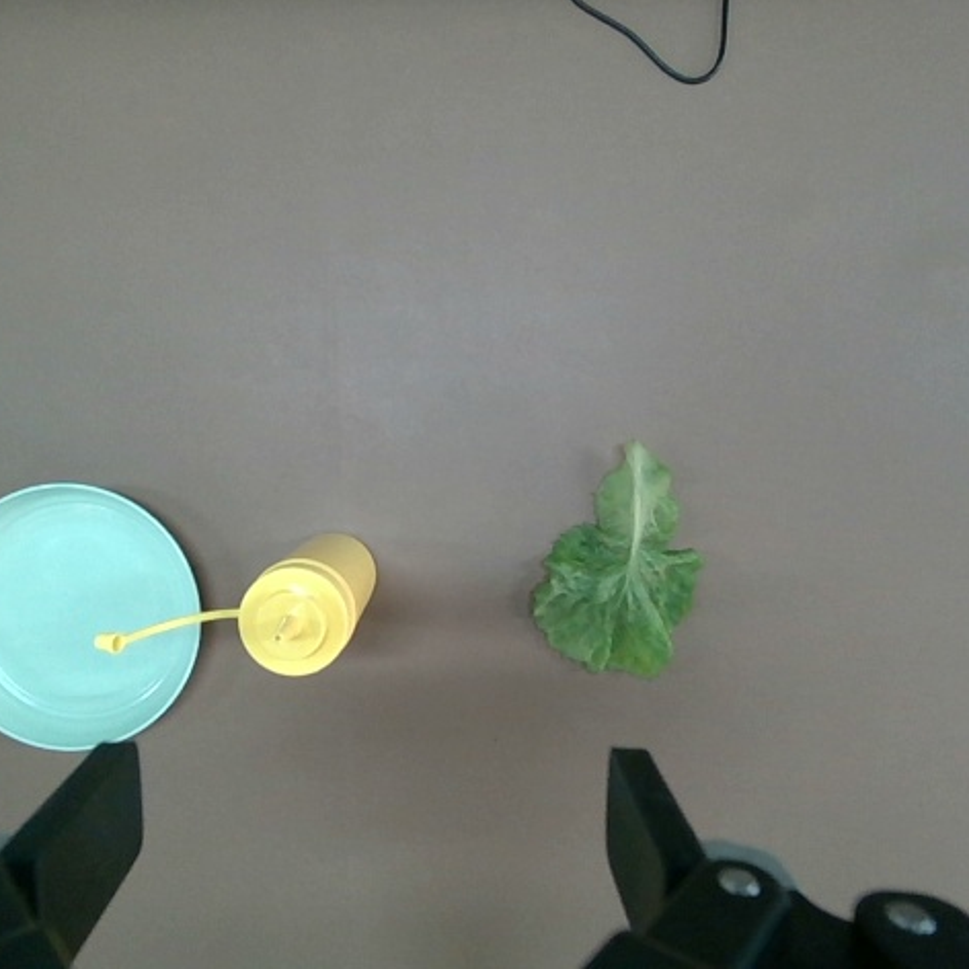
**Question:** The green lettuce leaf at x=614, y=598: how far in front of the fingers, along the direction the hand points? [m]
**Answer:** 0.410m

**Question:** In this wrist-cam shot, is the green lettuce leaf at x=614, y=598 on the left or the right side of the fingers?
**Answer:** right

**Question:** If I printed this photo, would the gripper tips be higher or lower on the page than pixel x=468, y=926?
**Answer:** higher

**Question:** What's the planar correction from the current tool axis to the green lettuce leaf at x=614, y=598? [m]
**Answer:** 0.147m to the right and 0.075m down

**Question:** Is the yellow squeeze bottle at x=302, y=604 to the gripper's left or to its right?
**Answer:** left

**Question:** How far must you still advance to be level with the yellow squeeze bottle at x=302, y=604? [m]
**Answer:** 0.265m

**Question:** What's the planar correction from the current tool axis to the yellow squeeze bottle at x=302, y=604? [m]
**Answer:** 0.058m to the left and 0.039m down

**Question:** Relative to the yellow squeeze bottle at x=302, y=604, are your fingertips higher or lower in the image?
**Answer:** lower

